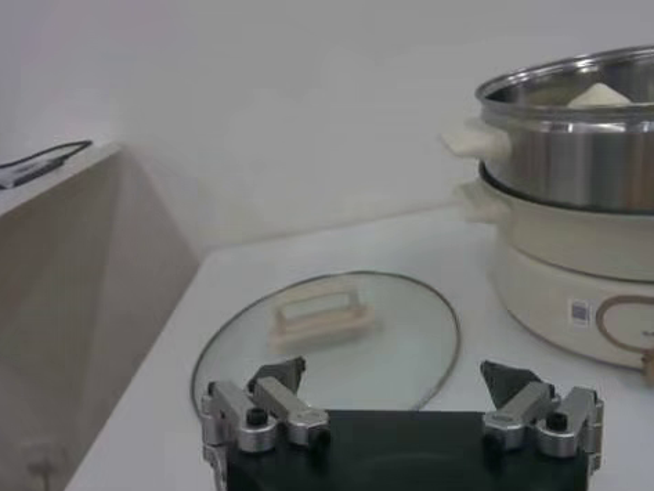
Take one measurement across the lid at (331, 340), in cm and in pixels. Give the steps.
True size: about 28.1 cm
Edges: (208, 342), (459, 339)
Size in the image = sqrt((459 - 208)^2 + (342 - 339)^2) = 251 px
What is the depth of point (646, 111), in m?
0.276
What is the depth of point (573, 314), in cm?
37.9
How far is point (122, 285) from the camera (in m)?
0.785
